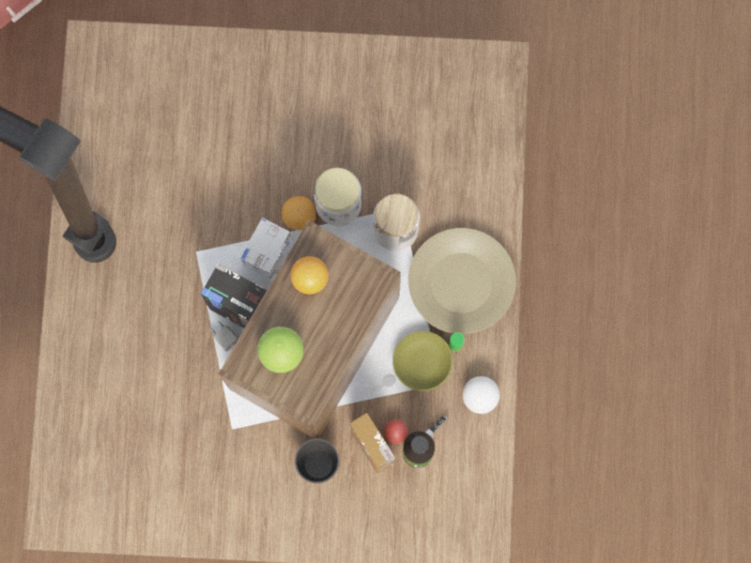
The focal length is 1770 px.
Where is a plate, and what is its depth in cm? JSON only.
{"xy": [462, 281], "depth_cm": 328.4}
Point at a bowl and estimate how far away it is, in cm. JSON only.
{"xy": [422, 360], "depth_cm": 325.7}
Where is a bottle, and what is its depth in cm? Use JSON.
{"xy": [418, 449], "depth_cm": 306.2}
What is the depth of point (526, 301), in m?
4.048
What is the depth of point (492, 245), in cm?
328.0
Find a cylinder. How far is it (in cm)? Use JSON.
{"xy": [456, 342], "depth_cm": 320.5}
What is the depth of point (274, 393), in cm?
301.1
